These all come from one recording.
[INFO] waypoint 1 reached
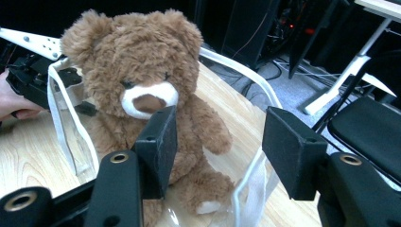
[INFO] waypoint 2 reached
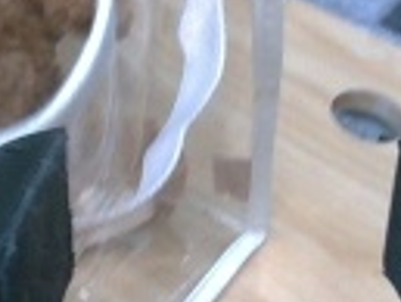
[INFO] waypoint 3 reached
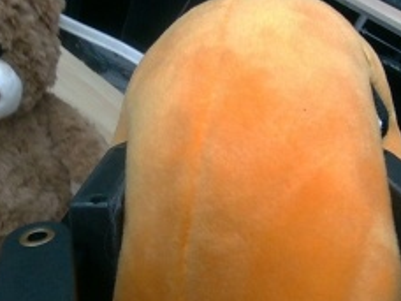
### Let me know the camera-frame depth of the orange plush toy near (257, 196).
~0.065 m

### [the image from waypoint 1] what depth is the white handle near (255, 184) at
~0.201 m

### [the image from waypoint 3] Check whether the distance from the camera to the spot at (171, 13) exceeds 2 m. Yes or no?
No

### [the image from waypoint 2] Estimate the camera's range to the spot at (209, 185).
~0.381 m

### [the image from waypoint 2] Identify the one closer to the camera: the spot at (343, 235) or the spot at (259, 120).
The spot at (259, 120)

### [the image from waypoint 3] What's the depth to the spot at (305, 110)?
~0.069 m

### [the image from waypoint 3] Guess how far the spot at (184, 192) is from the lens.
~0.067 m

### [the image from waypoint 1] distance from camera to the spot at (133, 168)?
~0.064 m

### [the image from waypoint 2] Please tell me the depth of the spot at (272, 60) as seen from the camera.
~0.271 m

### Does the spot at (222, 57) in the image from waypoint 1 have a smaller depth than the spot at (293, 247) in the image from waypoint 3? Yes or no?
No

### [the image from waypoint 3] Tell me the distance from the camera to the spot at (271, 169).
~0.066 m

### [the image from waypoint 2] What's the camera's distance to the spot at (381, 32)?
~1.595 m

